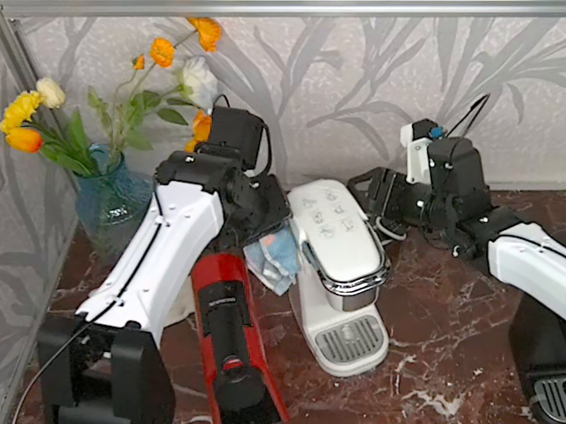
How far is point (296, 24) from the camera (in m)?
1.016
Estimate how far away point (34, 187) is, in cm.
112.1
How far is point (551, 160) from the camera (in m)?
1.230
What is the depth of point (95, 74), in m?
1.075
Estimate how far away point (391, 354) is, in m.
1.005
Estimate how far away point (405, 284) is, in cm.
109.7
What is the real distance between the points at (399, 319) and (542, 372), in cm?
23.7
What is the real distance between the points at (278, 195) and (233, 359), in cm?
21.6
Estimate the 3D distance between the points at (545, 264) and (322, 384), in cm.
43.8
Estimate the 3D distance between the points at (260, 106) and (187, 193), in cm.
53.8
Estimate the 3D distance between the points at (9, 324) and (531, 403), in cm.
83.0
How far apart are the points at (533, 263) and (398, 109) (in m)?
0.541
